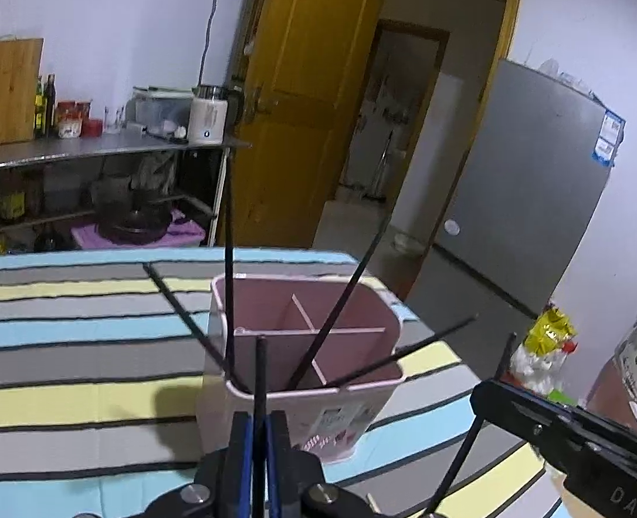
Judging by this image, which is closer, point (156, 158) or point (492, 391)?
point (492, 391)

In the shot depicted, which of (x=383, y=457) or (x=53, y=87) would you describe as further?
(x=53, y=87)

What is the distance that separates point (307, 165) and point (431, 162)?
143.8cm

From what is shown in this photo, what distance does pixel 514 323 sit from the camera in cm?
113.4

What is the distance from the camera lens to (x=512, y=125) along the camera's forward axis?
1.034 m

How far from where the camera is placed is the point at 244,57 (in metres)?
1.474

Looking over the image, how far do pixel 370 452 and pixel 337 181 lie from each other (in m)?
3.485

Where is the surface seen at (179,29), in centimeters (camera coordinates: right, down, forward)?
(-57.2, -111.3, 135.8)

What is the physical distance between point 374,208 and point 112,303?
3695mm

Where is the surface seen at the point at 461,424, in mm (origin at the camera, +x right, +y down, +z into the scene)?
(182, 188, 381)

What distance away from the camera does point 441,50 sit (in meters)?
2.613

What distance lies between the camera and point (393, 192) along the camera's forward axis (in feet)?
10.705

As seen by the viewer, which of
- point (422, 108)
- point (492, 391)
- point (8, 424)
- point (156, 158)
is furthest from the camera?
point (422, 108)

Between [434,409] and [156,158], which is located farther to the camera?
[156,158]

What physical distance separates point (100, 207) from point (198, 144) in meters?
0.503

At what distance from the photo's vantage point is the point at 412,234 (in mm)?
3165

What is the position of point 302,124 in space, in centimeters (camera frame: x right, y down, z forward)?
(-5.9, -70.8, 181.3)

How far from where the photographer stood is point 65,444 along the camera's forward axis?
0.699ft

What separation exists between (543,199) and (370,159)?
312.3cm

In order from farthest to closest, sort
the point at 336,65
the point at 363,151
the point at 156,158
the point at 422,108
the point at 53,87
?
1. the point at 363,151
2. the point at 422,108
3. the point at 336,65
4. the point at 156,158
5. the point at 53,87

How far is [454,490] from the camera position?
297mm

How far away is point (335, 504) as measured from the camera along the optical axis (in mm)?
67

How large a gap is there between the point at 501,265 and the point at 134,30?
1.716 meters
